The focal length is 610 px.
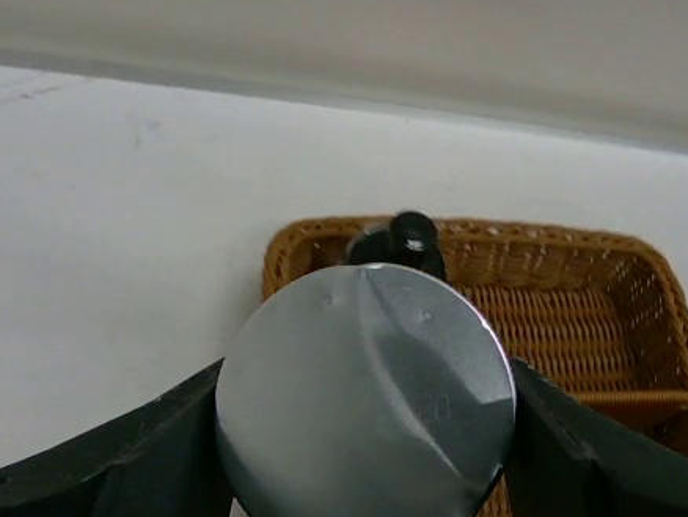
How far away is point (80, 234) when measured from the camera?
45.0 cm

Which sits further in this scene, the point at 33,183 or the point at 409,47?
the point at 409,47

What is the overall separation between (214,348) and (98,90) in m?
0.25

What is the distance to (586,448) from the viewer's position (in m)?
0.08

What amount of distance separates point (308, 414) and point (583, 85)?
544 mm

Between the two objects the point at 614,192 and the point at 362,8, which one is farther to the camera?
the point at 614,192

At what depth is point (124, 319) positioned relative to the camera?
419 mm

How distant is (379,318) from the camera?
0.391ft

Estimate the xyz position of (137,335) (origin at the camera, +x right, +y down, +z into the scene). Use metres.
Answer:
(-0.136, 0.051, 0.414)

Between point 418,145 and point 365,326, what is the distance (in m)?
0.45

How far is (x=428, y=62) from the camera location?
55.3 centimetres

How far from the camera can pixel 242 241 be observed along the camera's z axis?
0.47 meters

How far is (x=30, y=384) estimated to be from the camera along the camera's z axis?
387 mm

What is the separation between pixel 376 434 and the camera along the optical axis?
0.11 meters

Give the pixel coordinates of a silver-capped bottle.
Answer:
[368,414]

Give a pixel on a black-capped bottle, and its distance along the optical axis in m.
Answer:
(396, 239), 0.299 m

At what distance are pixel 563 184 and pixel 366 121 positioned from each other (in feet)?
0.61

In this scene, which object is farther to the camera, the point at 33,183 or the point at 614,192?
the point at 614,192

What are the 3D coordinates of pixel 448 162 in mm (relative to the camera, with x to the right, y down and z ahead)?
(92, -84, 540)
